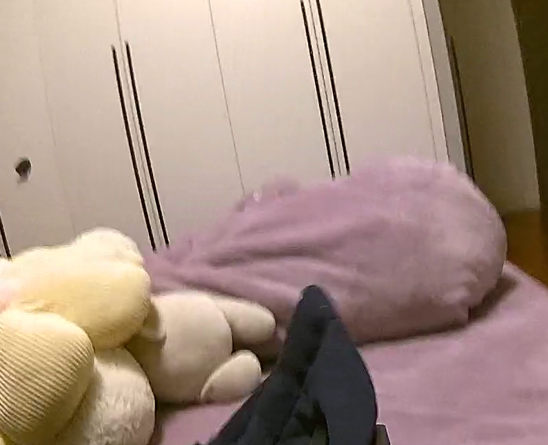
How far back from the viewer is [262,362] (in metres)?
0.748

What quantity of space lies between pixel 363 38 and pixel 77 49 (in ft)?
4.414

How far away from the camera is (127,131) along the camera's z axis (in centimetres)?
232.0

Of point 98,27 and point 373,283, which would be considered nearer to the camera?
point 373,283

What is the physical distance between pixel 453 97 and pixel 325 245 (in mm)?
1789

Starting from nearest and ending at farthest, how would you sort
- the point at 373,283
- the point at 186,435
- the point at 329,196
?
1. the point at 186,435
2. the point at 373,283
3. the point at 329,196

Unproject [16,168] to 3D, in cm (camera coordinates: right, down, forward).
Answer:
(-128.1, -31.6, 233.2)

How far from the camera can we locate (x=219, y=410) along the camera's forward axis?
25.04 inches

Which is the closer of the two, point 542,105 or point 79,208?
point 79,208

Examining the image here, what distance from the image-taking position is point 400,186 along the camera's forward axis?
0.793 meters

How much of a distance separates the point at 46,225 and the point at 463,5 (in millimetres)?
3078

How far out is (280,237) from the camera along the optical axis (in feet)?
2.686

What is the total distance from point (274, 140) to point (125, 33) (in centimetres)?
90.5

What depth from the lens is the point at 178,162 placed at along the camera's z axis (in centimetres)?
232.5

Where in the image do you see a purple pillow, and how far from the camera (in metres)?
(362, 242), 0.753 metres

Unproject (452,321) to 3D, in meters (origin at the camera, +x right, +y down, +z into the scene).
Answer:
(0.259, 0.140, 0.708)

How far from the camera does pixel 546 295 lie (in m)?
0.740

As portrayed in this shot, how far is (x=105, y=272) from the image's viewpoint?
656 mm
